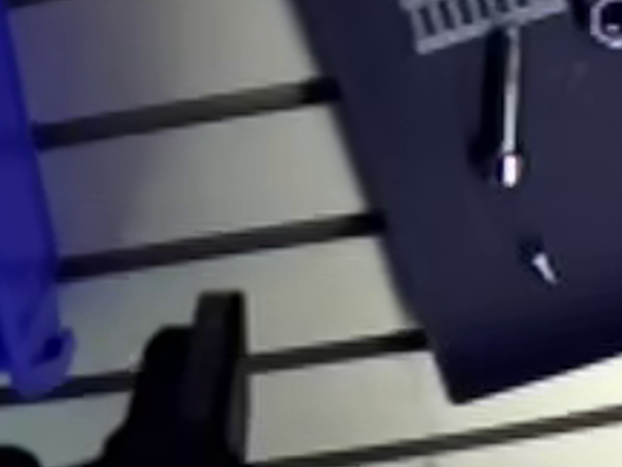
[request] What's the z-distance of the spot at (571, 79) from the camera?
[reply] Estimated at 351 mm.
[request] What's the z-distance of the spot at (447, 243) from the camera?
[reply] Estimated at 376 mm.
[request] What's the z-distance of the spot at (404, 67) from the camera?
[reply] Estimated at 349 mm.
[request] What's the z-distance of the spot at (122, 379) from the camera?
[reply] Estimated at 417 mm.
[request] What's the z-distance of the spot at (277, 168) from the camera?
[reply] Estimated at 372 mm.
[request] What's the z-distance of the spot at (286, 188) from the camera?
[reply] Estimated at 375 mm.
[request] Checking: how far is the spot at (50, 159) from my camera right now?
[reply] The depth is 370 mm.
[request] How far apart, point to point, are the spot at (122, 379) and the spot at (447, 243)?
[reply] About 136 mm, straight-line.
